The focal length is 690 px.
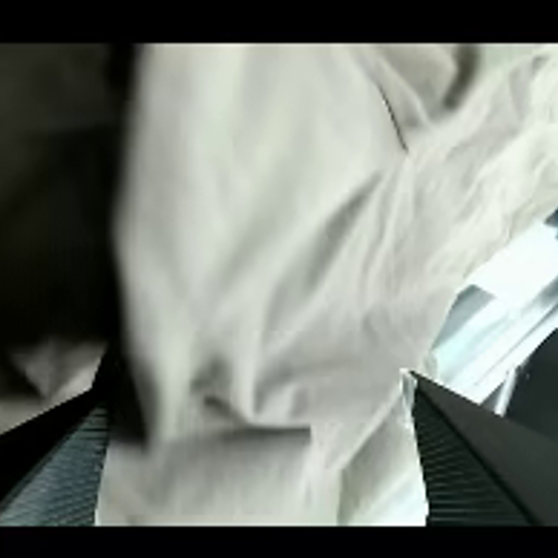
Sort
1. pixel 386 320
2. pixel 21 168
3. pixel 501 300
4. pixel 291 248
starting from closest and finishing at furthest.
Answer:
pixel 21 168
pixel 291 248
pixel 386 320
pixel 501 300

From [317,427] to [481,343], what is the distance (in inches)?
12.09

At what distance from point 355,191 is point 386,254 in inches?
2.70

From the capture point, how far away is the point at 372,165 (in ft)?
0.976

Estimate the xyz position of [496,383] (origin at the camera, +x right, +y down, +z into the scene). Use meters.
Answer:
(0.205, 0.099, 0.658)

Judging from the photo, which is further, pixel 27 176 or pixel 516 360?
pixel 516 360

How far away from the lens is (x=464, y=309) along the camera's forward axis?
21.64 inches

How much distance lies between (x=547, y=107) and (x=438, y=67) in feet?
0.501

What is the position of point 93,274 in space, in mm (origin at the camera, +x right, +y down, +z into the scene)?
(-57, -1, 212)

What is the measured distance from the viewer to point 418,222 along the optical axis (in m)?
0.367

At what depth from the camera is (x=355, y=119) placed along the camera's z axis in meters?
0.278

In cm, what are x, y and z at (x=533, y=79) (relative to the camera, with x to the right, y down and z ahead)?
(14.4, -11.4, 40.0)

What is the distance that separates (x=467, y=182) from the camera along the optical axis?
0.385 meters

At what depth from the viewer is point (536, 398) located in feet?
2.287

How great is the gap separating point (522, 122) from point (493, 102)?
5.3cm

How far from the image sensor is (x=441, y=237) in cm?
38.9

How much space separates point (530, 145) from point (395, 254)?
13.8 centimetres

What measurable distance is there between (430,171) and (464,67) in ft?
0.168

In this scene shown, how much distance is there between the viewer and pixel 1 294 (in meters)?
0.196

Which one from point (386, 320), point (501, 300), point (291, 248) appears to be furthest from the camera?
point (501, 300)

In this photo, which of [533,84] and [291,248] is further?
[533,84]

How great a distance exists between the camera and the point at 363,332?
1.234ft

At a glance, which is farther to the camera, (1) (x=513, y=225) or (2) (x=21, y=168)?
(1) (x=513, y=225)
